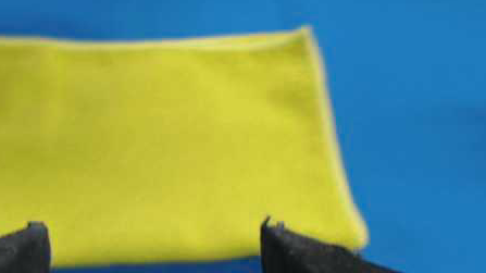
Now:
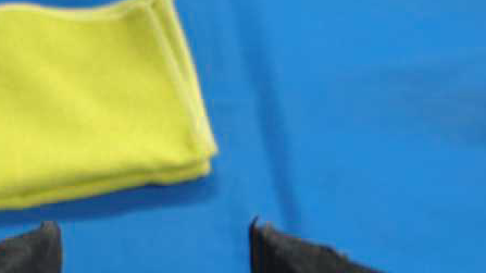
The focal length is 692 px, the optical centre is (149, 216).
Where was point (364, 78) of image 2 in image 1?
[447, 113]
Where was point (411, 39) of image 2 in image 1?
out of view
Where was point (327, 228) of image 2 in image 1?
out of view
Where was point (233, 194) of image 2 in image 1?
hidden
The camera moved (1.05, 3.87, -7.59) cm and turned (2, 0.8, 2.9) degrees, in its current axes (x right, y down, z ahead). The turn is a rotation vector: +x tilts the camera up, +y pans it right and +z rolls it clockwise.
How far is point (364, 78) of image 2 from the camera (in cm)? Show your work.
Match in image 1: (447, 113)
Lens distortion: small
With the camera's turn undone = (447, 113) rotated by (-2, -0.8, -2.9) degrees = (429, 124)
Shift in x = 429 - 364 = 65 px
Pixels from centre = 429 - 149 = 280 px
Depth = (focal length * move right - pixels from centre * move ahead) / shift = (692 * 1.05 - 280 * (-7.59)) / 65 = (726.6 - (-2125.2)) / 65 = 2851.8 / 65 = 43.9 cm
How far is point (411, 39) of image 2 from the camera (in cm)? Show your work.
Match in image 1: out of view, so can't triangulate
Depth by eye ~ 44.9 cm
